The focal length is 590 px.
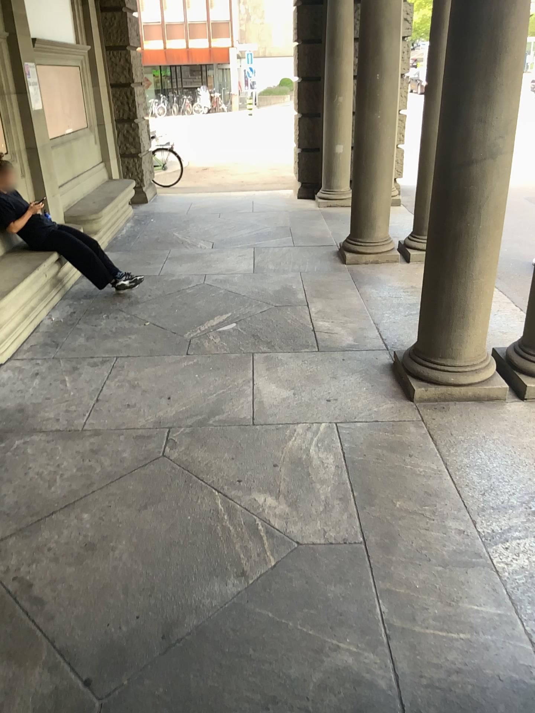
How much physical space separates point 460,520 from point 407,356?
4.25ft

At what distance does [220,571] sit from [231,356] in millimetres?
2080

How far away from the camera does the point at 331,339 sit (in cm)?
460

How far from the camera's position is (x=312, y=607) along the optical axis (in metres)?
2.29

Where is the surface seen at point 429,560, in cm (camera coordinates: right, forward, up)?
(68, 249, -89)

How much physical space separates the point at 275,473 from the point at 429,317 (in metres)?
1.37

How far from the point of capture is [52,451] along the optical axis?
3279 millimetres

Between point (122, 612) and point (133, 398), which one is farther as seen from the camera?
point (133, 398)

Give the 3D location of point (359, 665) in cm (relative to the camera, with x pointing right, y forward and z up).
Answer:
(32, 206, -110)

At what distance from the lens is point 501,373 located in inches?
154

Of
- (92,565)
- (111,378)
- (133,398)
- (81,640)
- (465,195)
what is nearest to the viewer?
(81,640)

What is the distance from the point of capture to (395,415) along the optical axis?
11.7ft

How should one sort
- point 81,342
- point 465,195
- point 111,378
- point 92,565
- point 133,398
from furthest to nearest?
point 81,342 > point 111,378 > point 133,398 > point 465,195 > point 92,565

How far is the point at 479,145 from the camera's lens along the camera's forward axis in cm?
318

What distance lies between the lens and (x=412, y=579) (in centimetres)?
240

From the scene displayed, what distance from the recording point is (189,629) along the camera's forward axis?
7.21 ft

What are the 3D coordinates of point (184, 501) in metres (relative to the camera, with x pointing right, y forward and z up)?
(-0.40, 2.87, -0.74)

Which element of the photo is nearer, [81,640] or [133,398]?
[81,640]

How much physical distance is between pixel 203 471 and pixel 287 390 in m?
0.98

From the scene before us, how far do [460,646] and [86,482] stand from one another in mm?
1878

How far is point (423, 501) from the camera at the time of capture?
283cm

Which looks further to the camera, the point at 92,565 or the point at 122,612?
the point at 92,565

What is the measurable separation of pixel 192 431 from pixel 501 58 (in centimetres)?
256
